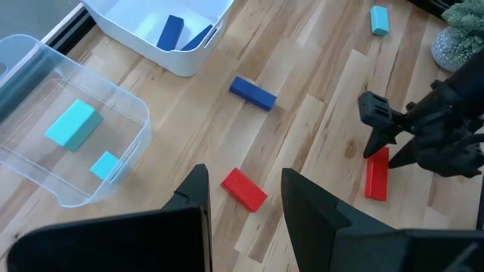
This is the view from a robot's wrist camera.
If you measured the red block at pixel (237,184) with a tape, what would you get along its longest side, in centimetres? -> about 6.0 centimetres
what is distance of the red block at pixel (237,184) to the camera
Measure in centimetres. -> about 33.9 centimetres
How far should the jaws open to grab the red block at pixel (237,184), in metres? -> about 0.031 metres
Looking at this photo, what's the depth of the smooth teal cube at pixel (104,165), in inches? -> about 12.1 inches
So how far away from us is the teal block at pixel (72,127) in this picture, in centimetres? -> about 31.2 centimetres
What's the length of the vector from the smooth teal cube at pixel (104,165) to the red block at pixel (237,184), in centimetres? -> about 17.3 centimetres
